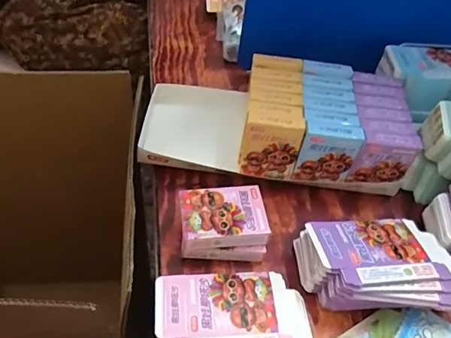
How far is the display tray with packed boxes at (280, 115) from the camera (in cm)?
56.7
